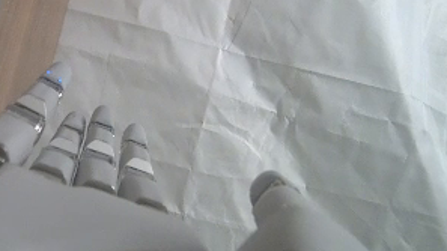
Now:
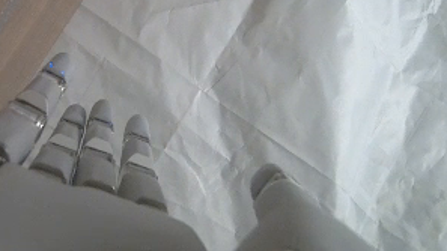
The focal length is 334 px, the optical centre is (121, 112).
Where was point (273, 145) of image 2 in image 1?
[318, 78]
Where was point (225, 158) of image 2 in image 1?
[269, 111]
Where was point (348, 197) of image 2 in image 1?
[421, 104]
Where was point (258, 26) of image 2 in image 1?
out of view
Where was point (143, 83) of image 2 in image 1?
[158, 64]
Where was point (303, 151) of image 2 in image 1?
[354, 72]
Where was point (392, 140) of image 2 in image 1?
out of view
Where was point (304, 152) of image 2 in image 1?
[357, 73]
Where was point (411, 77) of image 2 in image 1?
out of view
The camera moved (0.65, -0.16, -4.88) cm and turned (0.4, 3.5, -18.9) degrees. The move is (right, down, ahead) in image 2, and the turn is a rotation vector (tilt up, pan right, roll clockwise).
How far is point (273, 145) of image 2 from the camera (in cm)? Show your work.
In image 1: (318, 78)
Lens distortion: small
With the camera's turn undone = (318, 78) rotated by (-0.4, -3.5, 18.9) degrees = (292, 142)
Shift in x = 292 − 273 = 19 px
Pixels from centre = 292 − 121 = 171 px
Depth = (focal length × move right − pixels from centre × move ahead) ÷ shift = (334 × 0.65 − 171 × (-4.88)) ÷ 19 = (217.1 − (-834.48)) ÷ 19 = 1051.58 ÷ 19 = 55.3 cm
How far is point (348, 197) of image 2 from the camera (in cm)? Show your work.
In image 1: (421, 104)
Lens distortion: small, but non-square pixels can throw off triangulation
Depth ≈ 56.1 cm
